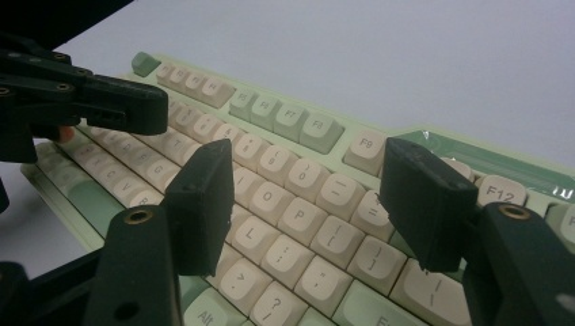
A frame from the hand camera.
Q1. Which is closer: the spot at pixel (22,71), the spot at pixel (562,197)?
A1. The spot at pixel (562,197).

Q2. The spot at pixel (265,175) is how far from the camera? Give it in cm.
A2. 15.4 cm.

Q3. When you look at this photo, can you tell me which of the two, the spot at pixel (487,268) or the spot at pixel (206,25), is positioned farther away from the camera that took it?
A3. The spot at pixel (206,25).

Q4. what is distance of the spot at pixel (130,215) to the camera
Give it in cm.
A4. 7.0 cm.

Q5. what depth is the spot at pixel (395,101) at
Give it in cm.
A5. 20.8 cm.

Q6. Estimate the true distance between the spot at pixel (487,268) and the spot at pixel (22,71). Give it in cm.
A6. 21.6 cm.

